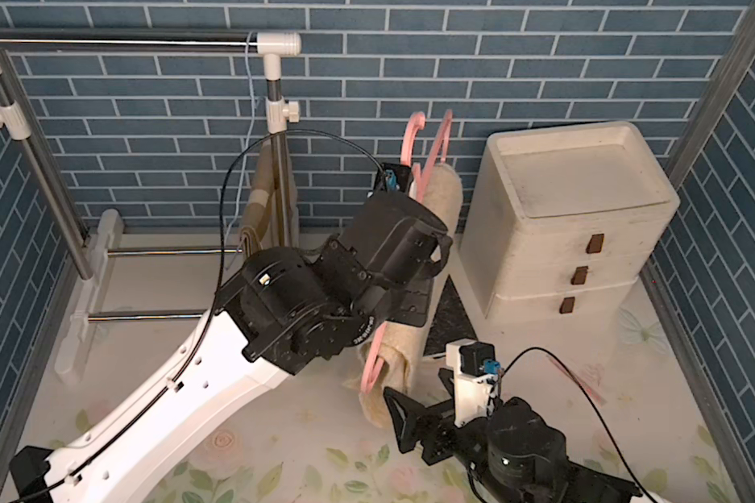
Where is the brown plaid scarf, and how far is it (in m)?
(275, 197), 0.939 m
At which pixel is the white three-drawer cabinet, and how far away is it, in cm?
(562, 222), 90.9 cm
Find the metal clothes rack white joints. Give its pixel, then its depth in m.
(93, 261), 1.129 m
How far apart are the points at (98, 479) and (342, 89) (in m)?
0.788
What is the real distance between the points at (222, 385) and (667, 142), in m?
1.047
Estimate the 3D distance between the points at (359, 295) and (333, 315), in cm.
3.1
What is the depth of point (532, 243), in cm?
93.2
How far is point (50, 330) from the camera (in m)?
1.132
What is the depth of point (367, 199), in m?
0.437
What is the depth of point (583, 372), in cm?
102.8
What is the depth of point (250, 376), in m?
0.406
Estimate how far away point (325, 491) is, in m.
0.890
